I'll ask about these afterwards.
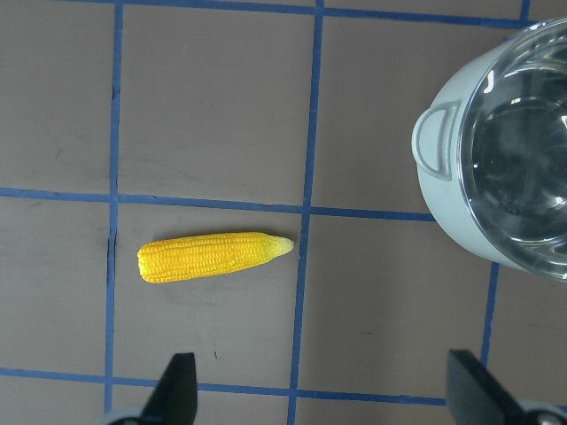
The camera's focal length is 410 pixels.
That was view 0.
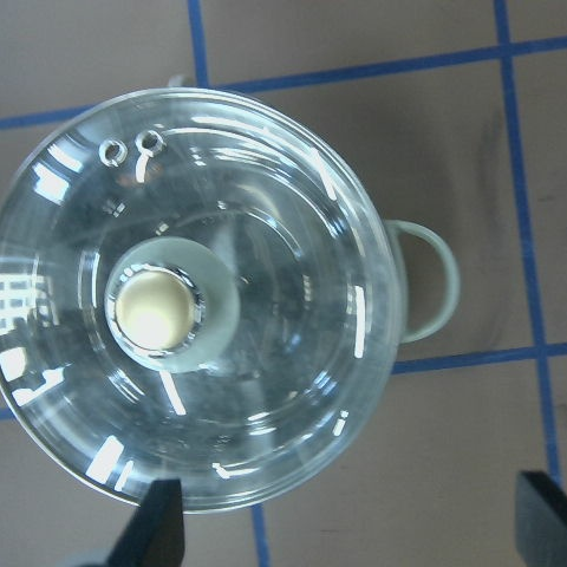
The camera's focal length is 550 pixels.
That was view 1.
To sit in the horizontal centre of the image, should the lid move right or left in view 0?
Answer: left
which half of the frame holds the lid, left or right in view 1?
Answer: left
